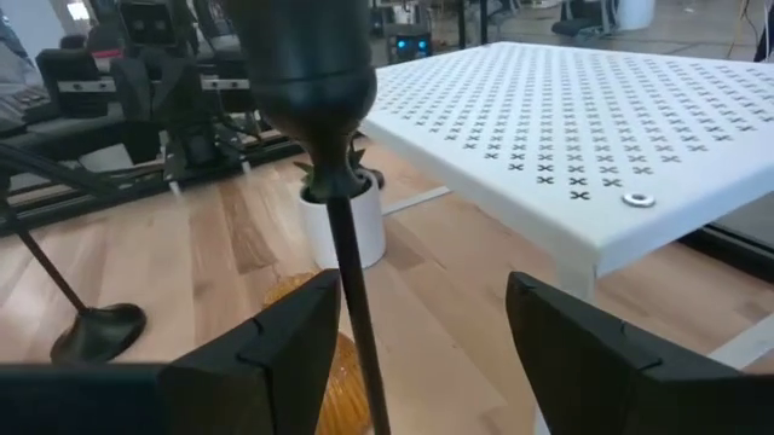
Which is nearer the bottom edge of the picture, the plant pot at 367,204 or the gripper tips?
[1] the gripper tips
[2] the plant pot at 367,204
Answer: [1]
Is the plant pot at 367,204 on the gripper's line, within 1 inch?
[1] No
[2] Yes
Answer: [1]
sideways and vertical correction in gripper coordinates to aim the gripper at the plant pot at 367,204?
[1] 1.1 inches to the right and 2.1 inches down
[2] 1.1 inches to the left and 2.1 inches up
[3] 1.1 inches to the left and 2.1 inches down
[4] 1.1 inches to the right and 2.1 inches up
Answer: [3]
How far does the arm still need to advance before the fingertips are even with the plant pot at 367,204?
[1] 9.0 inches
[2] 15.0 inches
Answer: [1]
